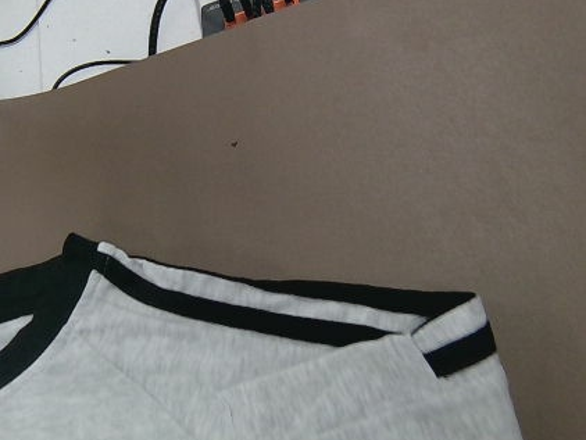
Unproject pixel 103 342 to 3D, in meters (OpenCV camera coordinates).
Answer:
(-0.096, 0.062, 0.317)

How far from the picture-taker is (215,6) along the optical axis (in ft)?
1.640

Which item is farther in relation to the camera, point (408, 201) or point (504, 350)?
point (408, 201)

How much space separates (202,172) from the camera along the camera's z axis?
1.143 ft

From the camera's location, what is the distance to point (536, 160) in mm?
312

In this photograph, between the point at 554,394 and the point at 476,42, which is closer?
the point at 554,394

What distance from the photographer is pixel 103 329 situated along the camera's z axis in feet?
1.049

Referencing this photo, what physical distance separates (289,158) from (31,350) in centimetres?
16.9

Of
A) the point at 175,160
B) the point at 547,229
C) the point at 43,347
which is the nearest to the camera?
the point at 547,229

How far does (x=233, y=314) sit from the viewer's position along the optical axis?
30.7 centimetres

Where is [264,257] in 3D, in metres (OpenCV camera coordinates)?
(-0.014, 0.019, 0.321)

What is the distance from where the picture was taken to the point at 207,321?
12.17 inches

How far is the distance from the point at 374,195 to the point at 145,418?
0.155 meters

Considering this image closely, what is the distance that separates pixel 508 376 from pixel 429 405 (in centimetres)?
3.8

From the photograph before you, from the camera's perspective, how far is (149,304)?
12.52 inches

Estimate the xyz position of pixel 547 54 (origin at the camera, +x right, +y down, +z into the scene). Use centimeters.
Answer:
(12.6, -8.2, 33.3)

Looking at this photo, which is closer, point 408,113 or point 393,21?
point 408,113

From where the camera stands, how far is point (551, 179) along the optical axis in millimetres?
307

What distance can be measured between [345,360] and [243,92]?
0.163 m

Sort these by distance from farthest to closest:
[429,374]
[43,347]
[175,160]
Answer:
[175,160]
[43,347]
[429,374]

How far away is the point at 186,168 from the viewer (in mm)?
351

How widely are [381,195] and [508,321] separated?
0.273ft

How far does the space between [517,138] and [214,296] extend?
0.164 meters
